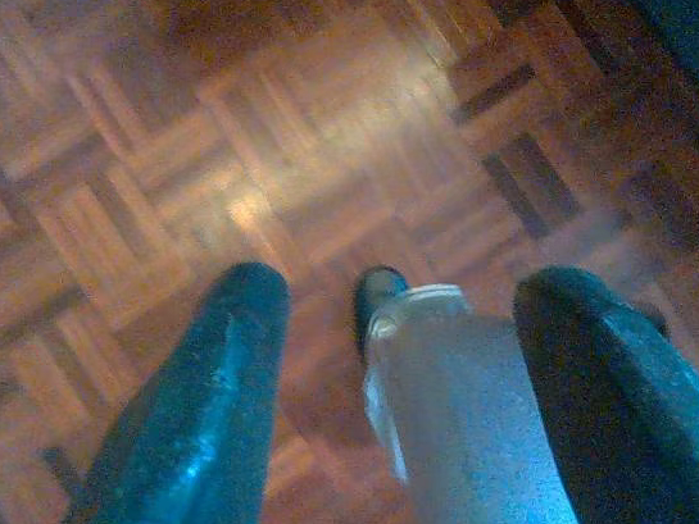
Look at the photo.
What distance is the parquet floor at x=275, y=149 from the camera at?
64.2 cm

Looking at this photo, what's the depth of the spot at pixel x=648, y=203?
64.6 cm

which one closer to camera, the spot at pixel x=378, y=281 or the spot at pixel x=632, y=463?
The spot at pixel x=632, y=463

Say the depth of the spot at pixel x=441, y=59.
64.9 cm

